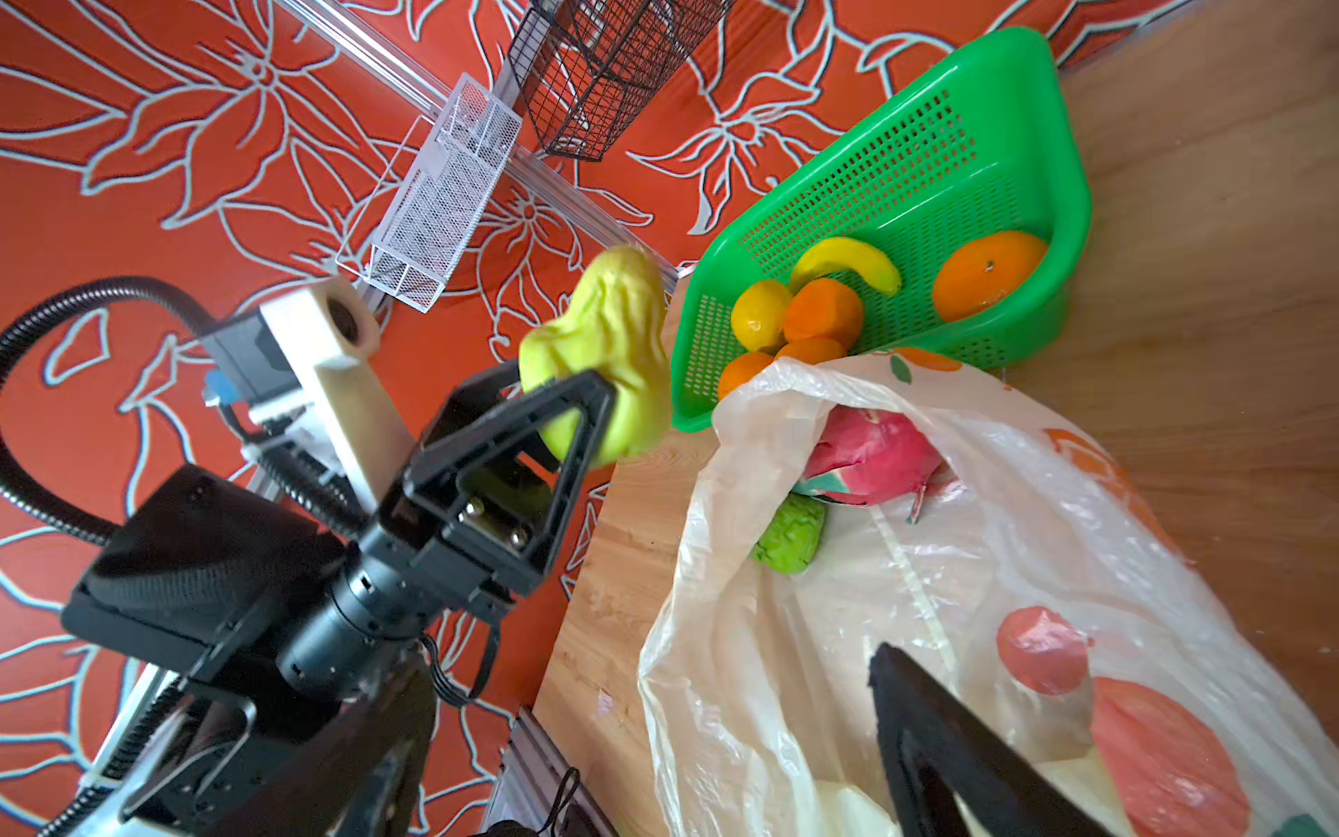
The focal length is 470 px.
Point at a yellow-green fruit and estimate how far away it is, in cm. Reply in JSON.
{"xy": [607, 333], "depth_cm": 19.6}
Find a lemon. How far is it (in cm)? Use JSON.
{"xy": [760, 306], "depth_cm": 50.7}
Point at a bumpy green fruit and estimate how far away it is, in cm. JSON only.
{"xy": [788, 545], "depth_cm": 38.0}
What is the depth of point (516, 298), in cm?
76.5
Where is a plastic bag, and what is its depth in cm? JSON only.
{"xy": [741, 658], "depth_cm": 36.1}
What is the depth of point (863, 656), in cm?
34.3
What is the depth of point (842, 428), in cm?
33.8
